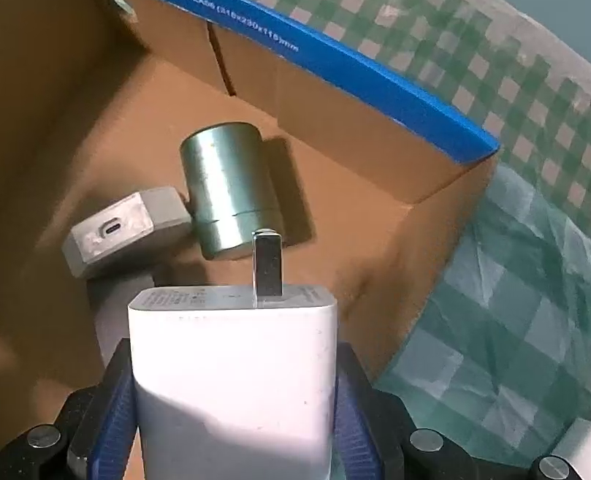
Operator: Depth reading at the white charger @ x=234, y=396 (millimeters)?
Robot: The white charger @ x=234, y=396 lies at roughly 103 millimeters from the camera.
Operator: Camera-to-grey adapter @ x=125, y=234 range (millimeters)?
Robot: The grey adapter @ x=125, y=234 lies at roughly 196 millimeters from the camera.
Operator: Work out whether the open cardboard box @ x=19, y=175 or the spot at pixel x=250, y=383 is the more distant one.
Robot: Looking at the open cardboard box @ x=19, y=175 and the spot at pixel x=250, y=383, the one further back is the open cardboard box @ x=19, y=175.
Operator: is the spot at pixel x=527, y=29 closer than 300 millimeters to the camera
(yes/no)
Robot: No.
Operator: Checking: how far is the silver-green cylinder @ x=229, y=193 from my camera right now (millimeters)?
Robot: In camera coordinates, the silver-green cylinder @ x=229, y=193 has a depth of 209 millimeters.
